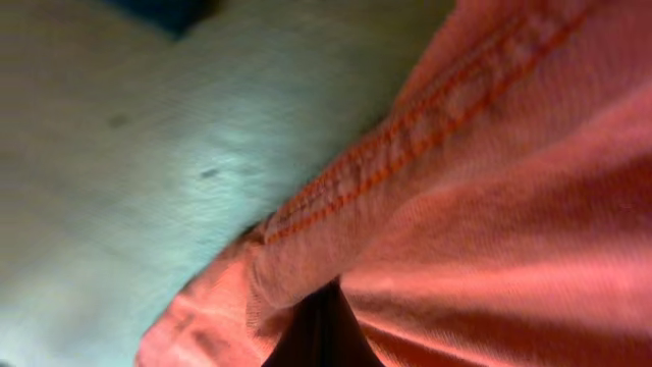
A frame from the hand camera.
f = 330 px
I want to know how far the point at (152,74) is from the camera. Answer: ~8.0 centimeters
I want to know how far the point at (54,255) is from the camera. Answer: ~16.4 centimeters
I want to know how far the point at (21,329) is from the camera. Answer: ~26.7 centimeters
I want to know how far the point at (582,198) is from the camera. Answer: ~6.0 centimeters
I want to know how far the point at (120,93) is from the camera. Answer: ~8.8 centimeters
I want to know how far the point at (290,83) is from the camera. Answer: ~6.8 centimeters
